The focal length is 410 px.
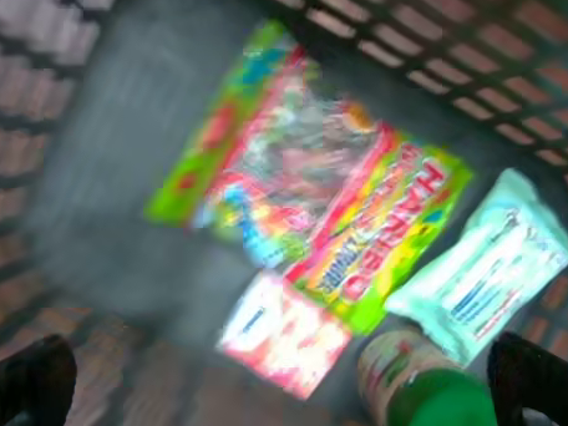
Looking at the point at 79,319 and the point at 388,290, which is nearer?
the point at 79,319

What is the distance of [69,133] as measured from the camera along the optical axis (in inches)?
9.92

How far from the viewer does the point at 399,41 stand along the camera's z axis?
228 millimetres

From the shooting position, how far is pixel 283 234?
0.273m

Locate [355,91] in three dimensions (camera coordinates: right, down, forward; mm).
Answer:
(49, -83, 276)

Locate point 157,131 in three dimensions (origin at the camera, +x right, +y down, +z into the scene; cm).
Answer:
(-8.2, -5.3, 26.2)

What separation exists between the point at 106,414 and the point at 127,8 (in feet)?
0.756

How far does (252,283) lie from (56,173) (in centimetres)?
14.5

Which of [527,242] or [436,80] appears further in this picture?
[527,242]

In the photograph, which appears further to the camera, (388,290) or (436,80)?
(388,290)

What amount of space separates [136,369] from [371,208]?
17.8 centimetres

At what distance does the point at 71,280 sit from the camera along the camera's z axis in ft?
0.863

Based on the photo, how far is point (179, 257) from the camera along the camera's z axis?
274mm

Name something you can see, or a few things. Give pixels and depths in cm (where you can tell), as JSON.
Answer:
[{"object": "Haribo bag", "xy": [384, 226], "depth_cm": 27.8}, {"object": "green-lidded tube", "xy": [431, 394], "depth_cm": 22.6}, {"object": "colourful clear bag", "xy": [257, 151]}, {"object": "pale blue packet", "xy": [482, 263], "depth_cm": 27.4}]

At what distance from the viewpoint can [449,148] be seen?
0.288m

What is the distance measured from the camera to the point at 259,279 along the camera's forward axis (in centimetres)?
26.8

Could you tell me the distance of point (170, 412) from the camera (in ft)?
0.714

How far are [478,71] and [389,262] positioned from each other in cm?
13.2
